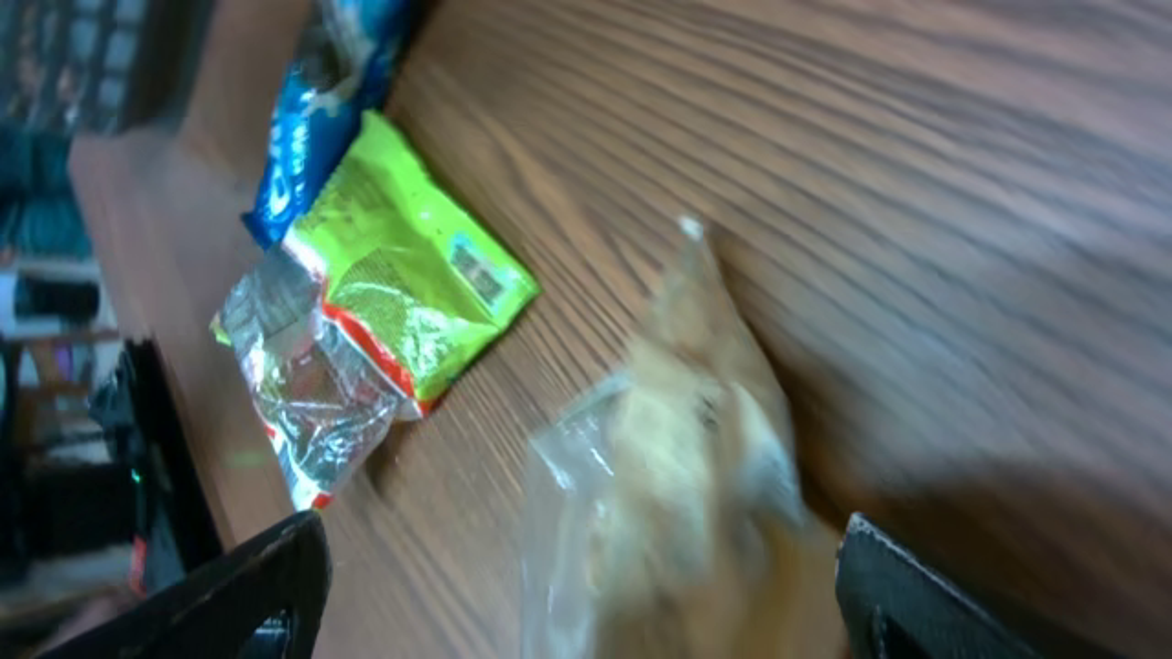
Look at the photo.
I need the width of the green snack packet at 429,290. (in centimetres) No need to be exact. 8 cm
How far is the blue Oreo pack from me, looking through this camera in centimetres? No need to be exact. 29 cm
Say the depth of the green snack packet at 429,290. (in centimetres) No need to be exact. 26 cm
